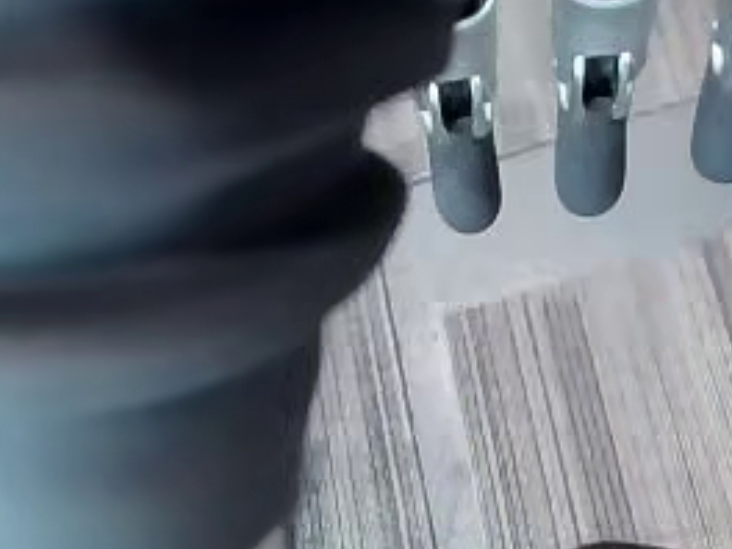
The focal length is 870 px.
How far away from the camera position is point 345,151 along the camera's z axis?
0.232 feet

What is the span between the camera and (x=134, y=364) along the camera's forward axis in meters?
0.07

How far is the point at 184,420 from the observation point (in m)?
0.07

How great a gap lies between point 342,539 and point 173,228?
23.01 inches

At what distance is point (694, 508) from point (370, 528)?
226 millimetres

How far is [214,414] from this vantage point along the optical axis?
0.07 meters

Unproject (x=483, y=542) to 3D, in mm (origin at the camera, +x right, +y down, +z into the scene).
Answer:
(83, 188, 597)

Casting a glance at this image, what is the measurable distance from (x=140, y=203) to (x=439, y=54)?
0.091ft

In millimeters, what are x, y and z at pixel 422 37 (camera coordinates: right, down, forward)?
(5, -18, 69)

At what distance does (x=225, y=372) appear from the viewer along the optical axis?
2.75 inches

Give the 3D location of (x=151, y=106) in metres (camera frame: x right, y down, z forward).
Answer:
(-0.013, -0.010, 0.056)

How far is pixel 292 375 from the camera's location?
0.08 metres

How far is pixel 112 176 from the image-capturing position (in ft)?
0.19

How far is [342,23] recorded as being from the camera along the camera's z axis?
63mm

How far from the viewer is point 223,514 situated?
8.2 cm

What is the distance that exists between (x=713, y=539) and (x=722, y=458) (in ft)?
0.18
